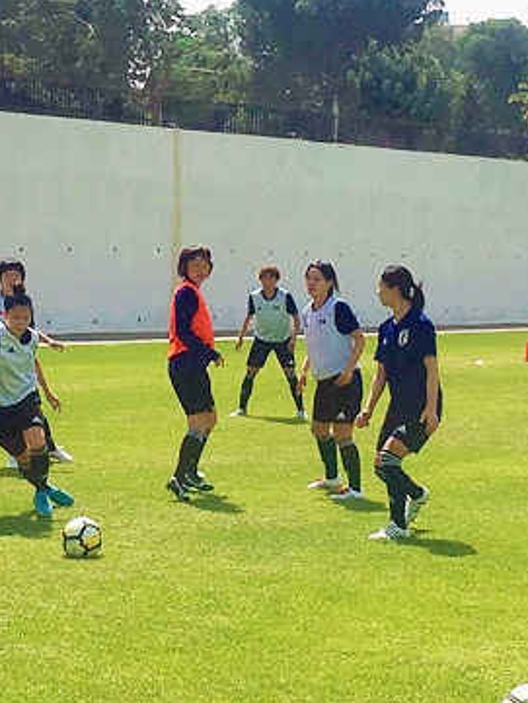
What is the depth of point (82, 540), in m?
9.680
